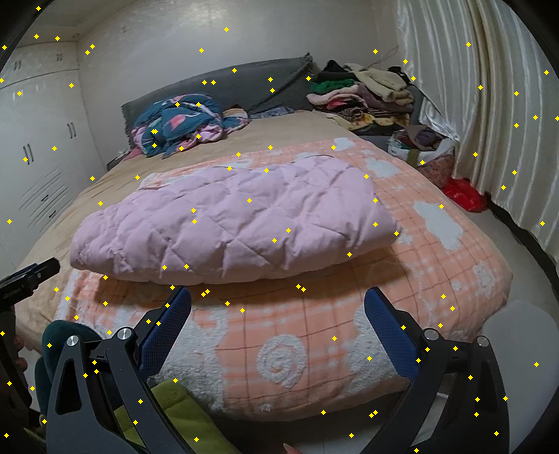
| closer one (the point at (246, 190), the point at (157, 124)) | the point at (246, 190) |
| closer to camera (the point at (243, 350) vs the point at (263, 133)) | the point at (243, 350) |
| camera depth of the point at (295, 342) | 9.5 inches |
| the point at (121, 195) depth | 31.8 inches |
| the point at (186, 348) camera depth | 9.7 inches |
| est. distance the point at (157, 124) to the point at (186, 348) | 67.2 inches |
